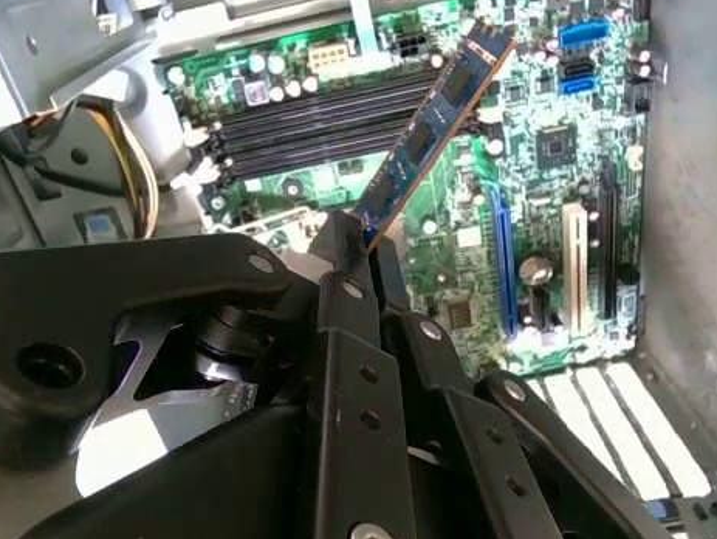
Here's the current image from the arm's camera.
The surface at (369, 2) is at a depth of 30.6 cm.
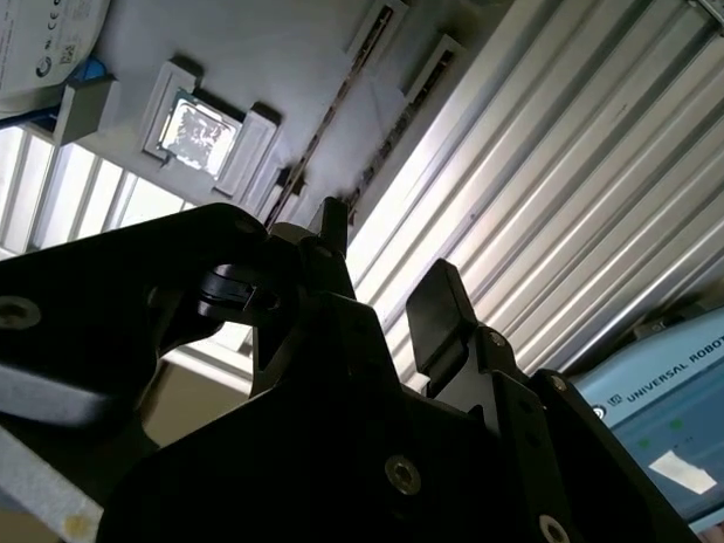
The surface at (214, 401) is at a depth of 37.9 cm.
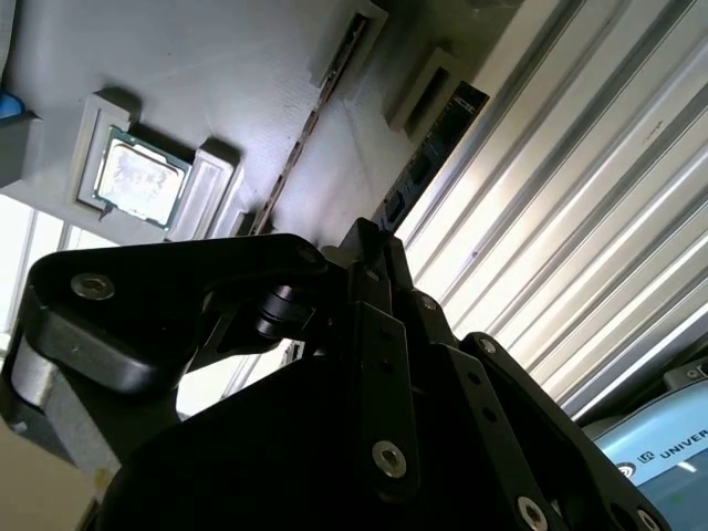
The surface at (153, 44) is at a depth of 17.9 cm.
